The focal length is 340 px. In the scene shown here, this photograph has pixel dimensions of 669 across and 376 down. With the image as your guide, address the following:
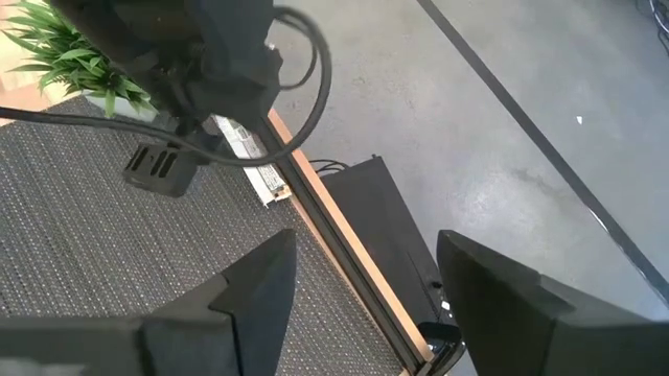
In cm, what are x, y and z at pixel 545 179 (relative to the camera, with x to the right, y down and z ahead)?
(91.4, -4.0, 146.5)

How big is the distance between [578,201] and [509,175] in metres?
0.339

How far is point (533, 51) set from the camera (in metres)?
1.679

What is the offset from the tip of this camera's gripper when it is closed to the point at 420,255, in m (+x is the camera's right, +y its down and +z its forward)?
(0.182, 0.133, 0.654)

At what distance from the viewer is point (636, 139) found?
163.6cm

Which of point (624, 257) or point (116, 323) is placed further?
point (624, 257)

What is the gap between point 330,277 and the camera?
0.399 metres

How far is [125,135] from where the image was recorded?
1.337 ft

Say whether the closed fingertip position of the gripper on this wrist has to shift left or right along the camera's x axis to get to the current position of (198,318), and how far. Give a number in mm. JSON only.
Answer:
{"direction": "left", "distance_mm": 33}

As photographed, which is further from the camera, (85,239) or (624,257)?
(624,257)

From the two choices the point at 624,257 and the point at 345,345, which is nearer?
the point at 345,345

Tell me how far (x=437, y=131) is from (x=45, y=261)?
134.7 cm

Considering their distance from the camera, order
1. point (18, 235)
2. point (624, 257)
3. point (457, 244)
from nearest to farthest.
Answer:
point (457, 244), point (18, 235), point (624, 257)

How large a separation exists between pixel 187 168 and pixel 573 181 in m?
1.692

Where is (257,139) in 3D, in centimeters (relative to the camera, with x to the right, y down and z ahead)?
(-9.8, -6.2, 42.8)

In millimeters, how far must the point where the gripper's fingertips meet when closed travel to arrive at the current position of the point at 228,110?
204

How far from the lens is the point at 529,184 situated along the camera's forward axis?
144.3 centimetres

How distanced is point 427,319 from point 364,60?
1.127 metres

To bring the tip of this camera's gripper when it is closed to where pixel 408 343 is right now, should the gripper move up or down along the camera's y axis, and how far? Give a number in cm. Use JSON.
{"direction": "down", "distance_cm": 15.5}

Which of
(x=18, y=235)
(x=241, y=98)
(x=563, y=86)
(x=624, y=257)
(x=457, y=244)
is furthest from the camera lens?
(x=563, y=86)

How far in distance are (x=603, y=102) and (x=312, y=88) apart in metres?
1.456

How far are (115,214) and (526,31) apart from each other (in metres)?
1.985

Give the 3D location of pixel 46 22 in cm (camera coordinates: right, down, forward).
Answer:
(-25.0, -14.4, 29.1)

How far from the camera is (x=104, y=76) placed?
0.319m

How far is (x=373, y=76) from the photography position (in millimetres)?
1457

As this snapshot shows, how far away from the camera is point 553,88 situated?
1631 millimetres

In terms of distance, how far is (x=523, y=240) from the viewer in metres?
1.356
